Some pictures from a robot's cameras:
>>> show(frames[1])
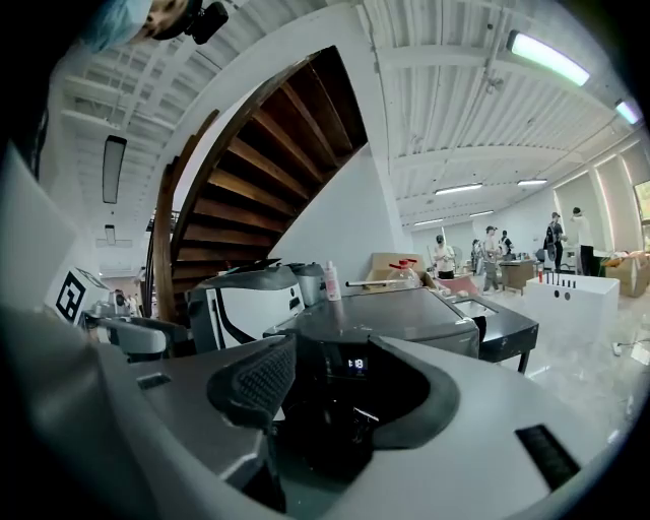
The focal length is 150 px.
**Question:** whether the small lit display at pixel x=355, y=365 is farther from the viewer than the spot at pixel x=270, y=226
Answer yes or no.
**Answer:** no

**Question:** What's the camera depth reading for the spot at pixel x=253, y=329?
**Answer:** 0.66 m

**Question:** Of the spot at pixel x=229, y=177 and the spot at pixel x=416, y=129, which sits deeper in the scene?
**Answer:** the spot at pixel x=416, y=129

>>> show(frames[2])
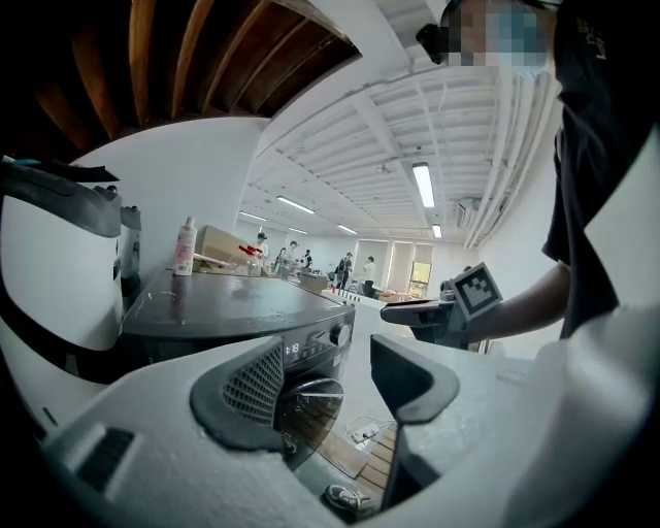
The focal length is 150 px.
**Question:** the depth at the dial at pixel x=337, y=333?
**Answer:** 0.42 m

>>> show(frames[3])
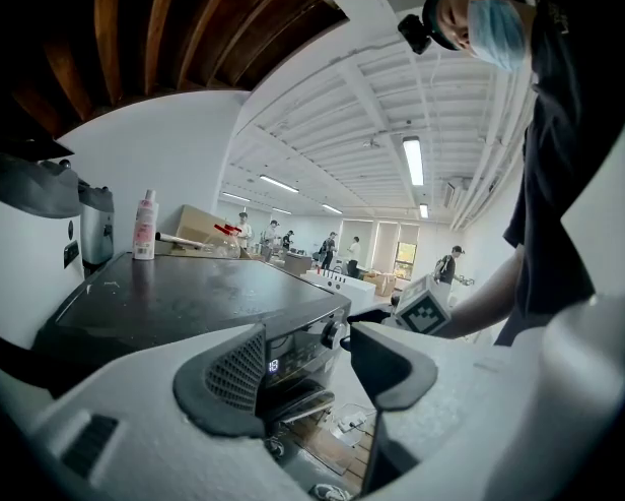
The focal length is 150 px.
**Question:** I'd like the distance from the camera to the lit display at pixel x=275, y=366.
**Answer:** 0.20 m

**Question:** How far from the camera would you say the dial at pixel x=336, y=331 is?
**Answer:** 0.31 m

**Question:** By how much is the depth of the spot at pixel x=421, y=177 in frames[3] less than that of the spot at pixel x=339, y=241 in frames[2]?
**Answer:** 3.09 m

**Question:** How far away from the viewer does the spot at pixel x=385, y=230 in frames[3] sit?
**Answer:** 4.56 m

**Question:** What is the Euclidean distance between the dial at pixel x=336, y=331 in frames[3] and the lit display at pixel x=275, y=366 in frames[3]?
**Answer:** 0.15 m

